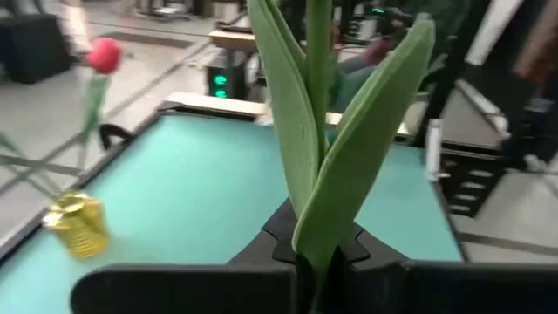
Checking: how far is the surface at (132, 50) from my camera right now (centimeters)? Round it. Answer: It's 406 centimeters away.
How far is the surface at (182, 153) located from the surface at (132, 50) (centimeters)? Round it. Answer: I get 418 centimeters.
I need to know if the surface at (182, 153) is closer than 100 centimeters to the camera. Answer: Yes.
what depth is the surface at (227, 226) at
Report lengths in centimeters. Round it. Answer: Around 52 centimeters.
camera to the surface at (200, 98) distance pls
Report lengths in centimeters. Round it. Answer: I'd estimate 95 centimeters.
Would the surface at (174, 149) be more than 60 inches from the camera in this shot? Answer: No.
